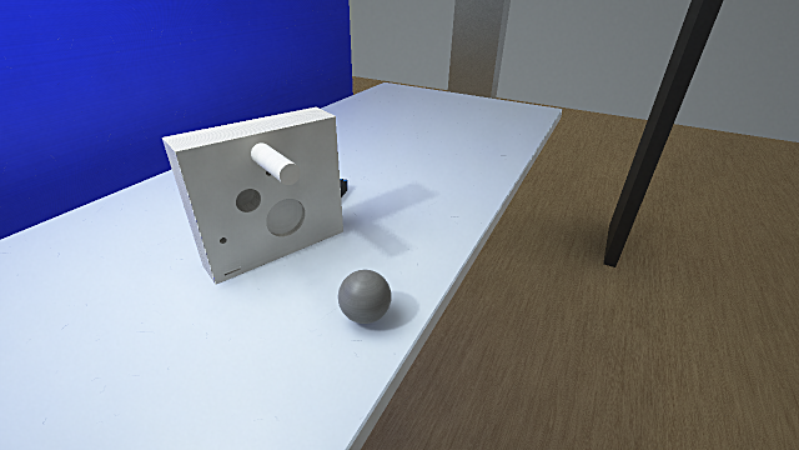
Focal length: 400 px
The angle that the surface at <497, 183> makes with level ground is 0 degrees.
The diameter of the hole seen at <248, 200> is 2.9 cm.
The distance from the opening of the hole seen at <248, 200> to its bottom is 2.0 cm.
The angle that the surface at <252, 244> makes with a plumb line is 0 degrees.
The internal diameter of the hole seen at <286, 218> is 5.3 cm.
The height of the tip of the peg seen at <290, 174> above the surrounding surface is 6.9 cm.
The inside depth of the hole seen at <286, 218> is 0.8 cm.
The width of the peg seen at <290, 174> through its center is 2.3 cm.
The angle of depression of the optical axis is 33 degrees.
